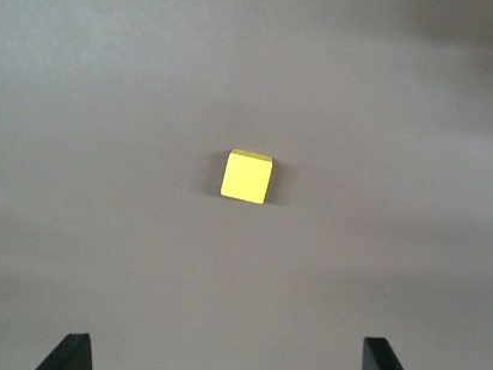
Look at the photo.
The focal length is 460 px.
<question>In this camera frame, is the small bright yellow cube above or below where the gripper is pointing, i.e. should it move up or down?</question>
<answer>Up.</answer>
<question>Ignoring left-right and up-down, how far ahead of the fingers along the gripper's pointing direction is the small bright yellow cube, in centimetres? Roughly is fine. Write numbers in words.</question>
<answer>Thirty-six centimetres.</answer>
